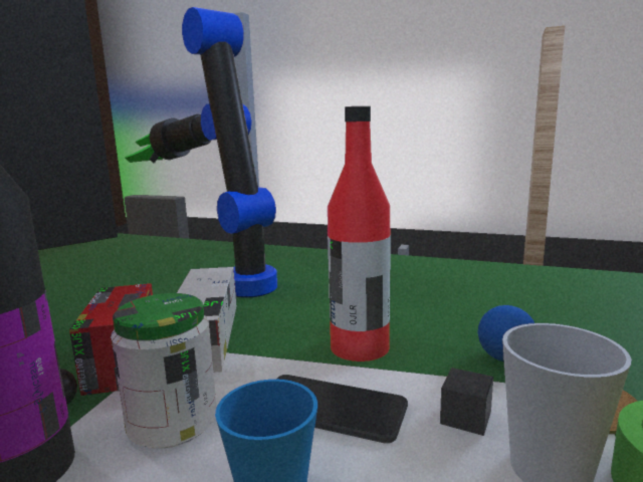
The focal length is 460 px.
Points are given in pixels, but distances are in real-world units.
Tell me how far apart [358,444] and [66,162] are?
1.908 ft

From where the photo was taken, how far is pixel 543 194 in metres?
2.37

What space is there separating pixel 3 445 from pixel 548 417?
1.328ft

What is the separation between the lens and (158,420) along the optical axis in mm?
406

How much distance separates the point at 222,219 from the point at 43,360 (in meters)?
0.44

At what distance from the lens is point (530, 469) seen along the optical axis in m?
0.36

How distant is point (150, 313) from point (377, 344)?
0.28 meters

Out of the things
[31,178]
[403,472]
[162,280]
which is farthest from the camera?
[162,280]

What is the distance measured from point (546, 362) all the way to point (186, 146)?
2.653 ft

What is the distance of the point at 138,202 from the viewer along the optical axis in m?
1.64

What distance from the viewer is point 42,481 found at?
0.37 meters

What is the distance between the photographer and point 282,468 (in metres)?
0.33

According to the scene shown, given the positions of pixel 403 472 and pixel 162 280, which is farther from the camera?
pixel 162 280

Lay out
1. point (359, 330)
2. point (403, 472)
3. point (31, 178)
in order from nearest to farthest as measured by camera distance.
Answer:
1. point (403, 472)
2. point (359, 330)
3. point (31, 178)

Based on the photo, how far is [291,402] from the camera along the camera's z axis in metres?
0.38

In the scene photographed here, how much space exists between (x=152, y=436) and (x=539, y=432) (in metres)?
0.32

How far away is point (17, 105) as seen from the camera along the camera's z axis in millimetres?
643

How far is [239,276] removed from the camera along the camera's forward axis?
0.79m

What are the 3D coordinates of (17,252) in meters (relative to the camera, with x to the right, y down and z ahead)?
(-0.224, 0.009, 0.341)

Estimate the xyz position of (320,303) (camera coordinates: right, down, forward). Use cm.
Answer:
(-0.1, 10.2, 75.1)

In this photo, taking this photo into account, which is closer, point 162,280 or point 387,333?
point 387,333

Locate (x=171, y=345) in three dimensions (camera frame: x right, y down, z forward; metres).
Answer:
(-0.128, 0.090, 0.395)
